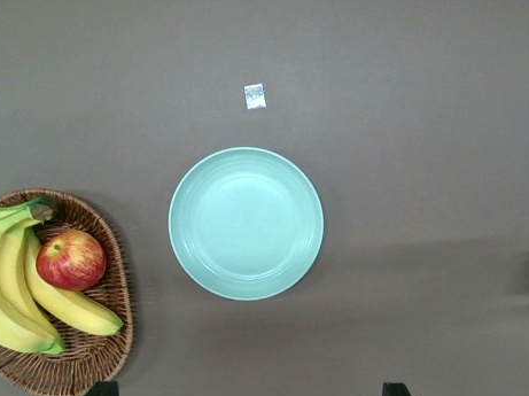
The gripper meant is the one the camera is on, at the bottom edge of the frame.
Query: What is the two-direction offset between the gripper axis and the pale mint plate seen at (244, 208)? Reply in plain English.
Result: Shift it 37 millimeters left and 46 millimeters up.
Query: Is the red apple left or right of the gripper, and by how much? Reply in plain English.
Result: That's 239 millimeters left.
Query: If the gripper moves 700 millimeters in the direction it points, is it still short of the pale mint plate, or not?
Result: no
